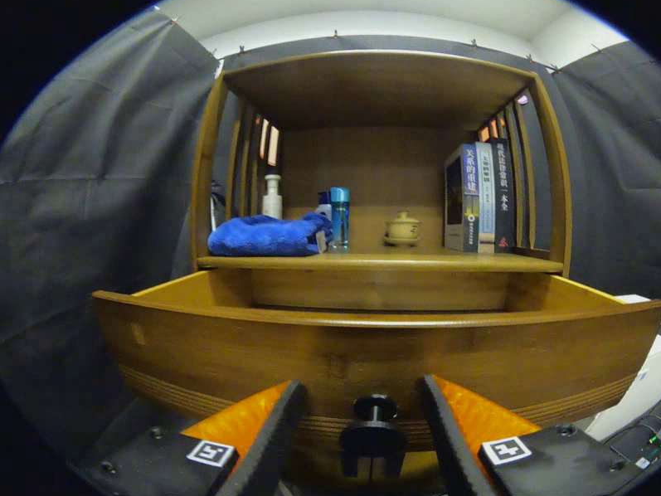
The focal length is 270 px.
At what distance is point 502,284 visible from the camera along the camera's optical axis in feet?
1.43

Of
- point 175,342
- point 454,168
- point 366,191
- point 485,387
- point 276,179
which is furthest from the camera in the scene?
point 366,191

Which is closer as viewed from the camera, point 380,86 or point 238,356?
point 238,356

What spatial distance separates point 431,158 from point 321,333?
0.68 meters

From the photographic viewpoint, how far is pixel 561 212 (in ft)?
0.95

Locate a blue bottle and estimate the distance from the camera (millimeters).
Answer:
(338,216), 607 millimeters

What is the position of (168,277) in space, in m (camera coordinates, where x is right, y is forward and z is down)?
(-0.631, 0.916, 0.109)

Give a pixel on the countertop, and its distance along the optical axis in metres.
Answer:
(378, 261), 0.343 metres

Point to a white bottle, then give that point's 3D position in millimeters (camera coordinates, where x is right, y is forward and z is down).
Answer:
(272, 197), at (-136, 615, -135)

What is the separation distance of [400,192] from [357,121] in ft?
0.84

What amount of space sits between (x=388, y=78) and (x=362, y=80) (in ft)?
0.17

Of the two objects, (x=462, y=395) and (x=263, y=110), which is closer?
(x=462, y=395)

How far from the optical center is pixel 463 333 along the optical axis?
0.453 ft

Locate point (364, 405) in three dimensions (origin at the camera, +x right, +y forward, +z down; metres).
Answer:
(0.019, 0.146, 0.115)

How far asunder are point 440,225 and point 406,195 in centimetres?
12.8

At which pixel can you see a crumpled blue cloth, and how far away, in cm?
(268,235), 38.5 cm

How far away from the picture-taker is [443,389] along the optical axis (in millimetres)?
119

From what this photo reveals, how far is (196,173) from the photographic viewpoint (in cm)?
37.6

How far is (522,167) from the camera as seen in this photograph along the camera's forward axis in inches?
16.46

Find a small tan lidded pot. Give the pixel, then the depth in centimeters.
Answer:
[402, 230], 60.0 centimeters

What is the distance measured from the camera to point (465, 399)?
104 mm

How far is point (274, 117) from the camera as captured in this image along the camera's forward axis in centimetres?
62.9
